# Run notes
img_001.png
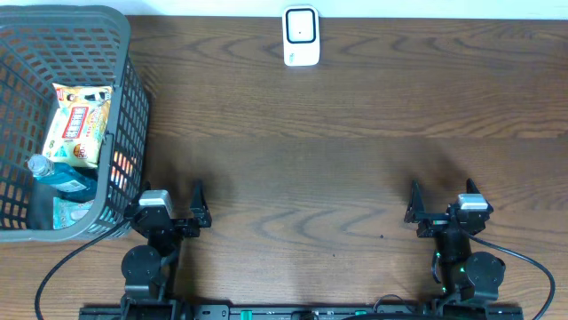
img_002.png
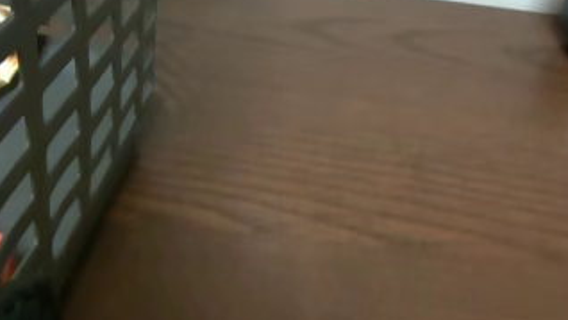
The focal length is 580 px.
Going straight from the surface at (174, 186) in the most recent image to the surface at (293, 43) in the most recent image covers 19 cm.
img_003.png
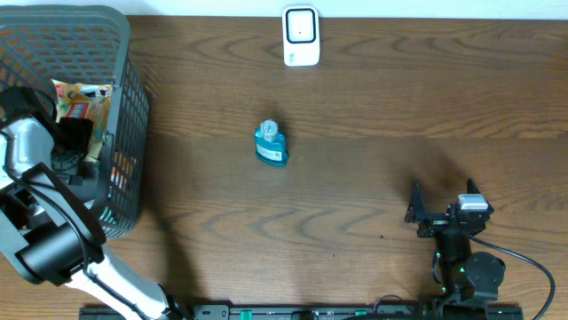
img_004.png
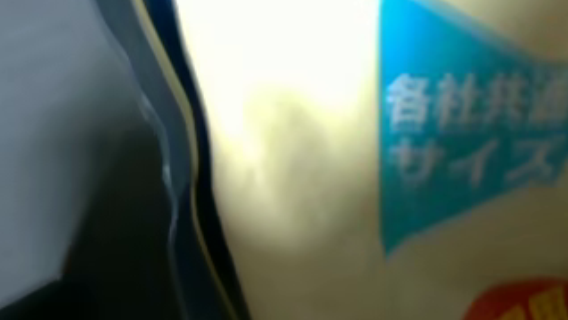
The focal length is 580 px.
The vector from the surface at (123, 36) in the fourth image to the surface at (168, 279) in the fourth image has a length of 4 cm.
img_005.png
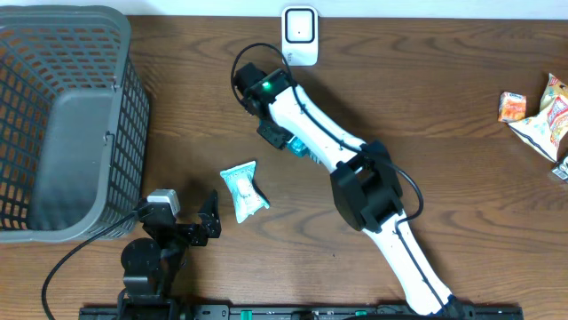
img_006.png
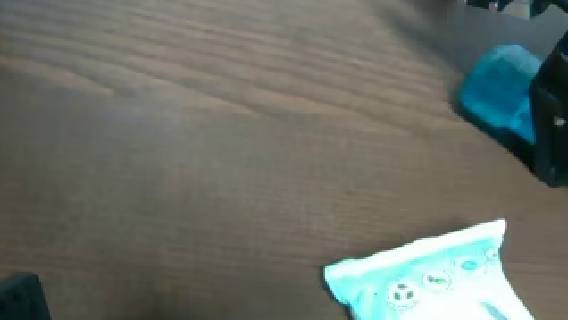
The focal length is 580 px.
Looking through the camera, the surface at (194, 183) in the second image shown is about 35 cm away.
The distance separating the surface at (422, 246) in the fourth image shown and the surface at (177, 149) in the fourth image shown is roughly 4 cm.
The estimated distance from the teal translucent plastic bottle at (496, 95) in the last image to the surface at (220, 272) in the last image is 18 cm.
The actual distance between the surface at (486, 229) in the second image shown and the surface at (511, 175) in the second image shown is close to 6 cm.
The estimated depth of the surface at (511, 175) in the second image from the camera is 37 cm.
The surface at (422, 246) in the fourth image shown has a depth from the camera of 8 cm.
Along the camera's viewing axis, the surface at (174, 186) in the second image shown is 35 cm out.
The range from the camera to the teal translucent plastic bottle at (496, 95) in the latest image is 32 cm.
